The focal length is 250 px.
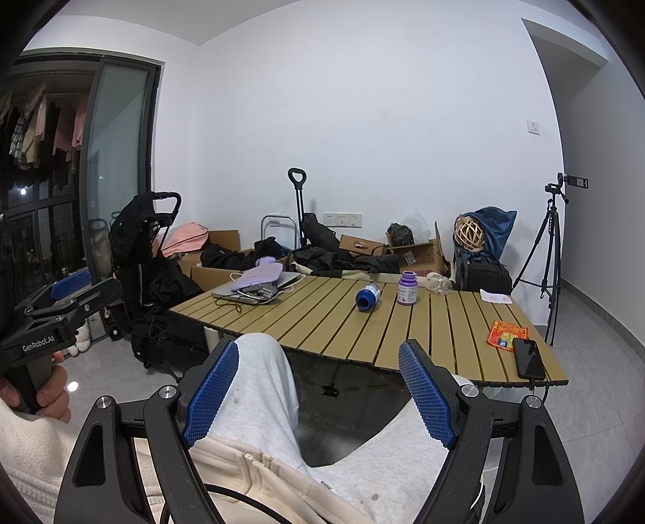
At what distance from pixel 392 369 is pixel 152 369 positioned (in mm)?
1318

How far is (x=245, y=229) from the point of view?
185.7 cm

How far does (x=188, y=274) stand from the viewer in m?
1.366

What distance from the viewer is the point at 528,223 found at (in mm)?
1085

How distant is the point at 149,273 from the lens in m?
1.129

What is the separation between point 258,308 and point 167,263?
81.1cm

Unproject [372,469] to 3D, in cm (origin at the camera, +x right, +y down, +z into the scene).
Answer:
(6.5, 24.0, 22.9)

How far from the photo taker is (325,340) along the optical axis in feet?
1.934

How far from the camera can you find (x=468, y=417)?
0.066 metres

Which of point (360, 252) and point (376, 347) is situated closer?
point (376, 347)

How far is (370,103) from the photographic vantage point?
4.192 feet

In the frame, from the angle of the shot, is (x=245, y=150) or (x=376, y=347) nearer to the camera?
(x=376, y=347)

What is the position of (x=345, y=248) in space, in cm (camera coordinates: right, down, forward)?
(12.6, -11.9, 119.7)

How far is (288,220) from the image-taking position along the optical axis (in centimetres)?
169.7

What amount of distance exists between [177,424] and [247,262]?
1335 mm

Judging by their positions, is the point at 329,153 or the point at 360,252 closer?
the point at 360,252

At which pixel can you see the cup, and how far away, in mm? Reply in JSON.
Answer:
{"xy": [368, 297], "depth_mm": 717}

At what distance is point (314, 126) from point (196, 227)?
3.853ft
